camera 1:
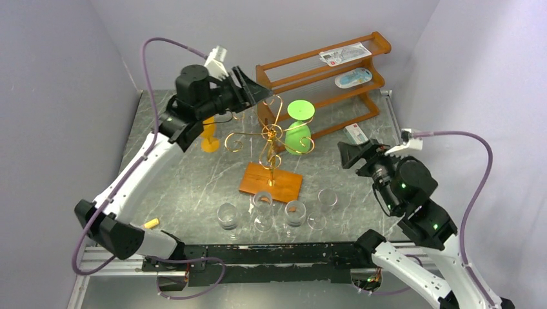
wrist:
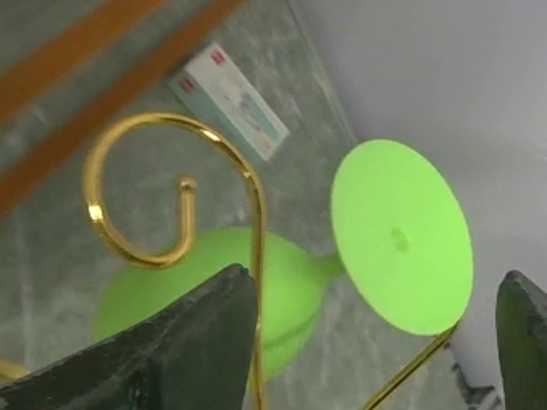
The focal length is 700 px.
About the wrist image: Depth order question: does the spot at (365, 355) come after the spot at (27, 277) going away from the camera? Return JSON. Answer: {"estimate": true}
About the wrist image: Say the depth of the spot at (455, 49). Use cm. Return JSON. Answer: {"estimate_cm": 74.3}
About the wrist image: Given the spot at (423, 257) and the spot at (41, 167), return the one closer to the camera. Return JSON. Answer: {"estimate": "spot at (423, 257)"}
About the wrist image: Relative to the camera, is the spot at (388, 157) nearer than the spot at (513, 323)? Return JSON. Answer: {"estimate": false}
